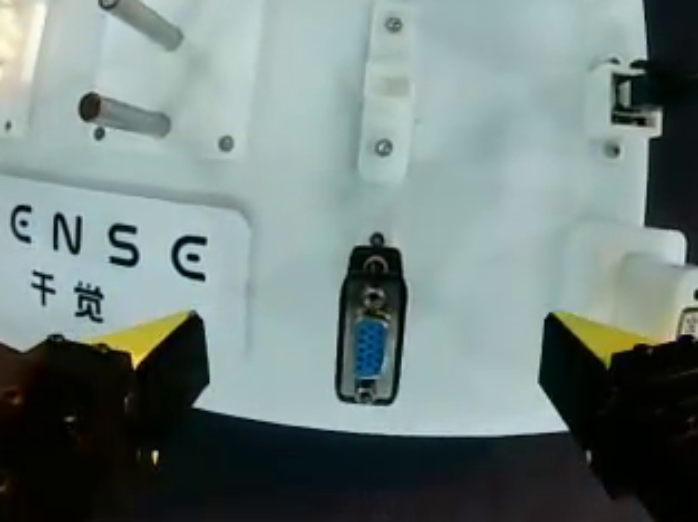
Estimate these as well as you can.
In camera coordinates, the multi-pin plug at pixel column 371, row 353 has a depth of 11 cm.
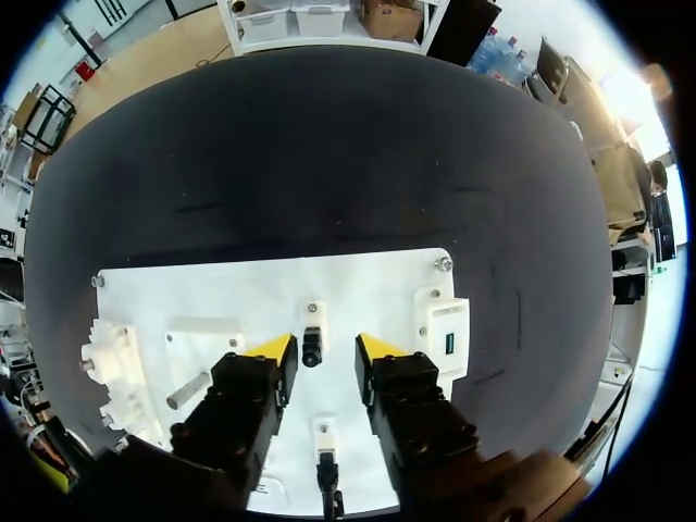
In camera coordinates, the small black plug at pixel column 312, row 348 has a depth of 9 cm.
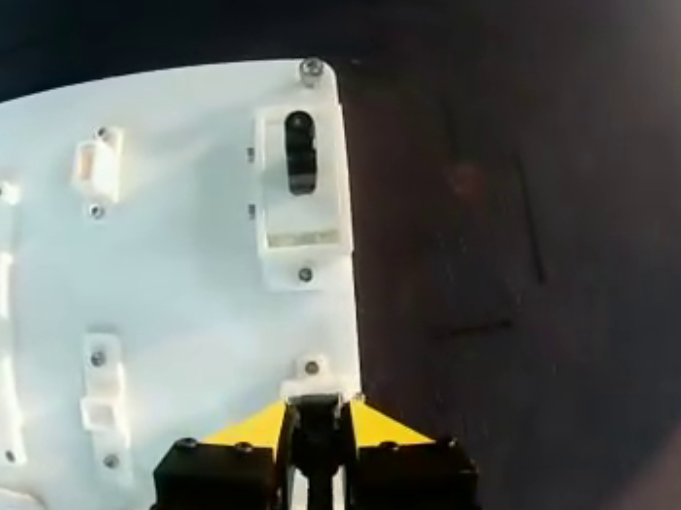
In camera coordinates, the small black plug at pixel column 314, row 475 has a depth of 9 cm.
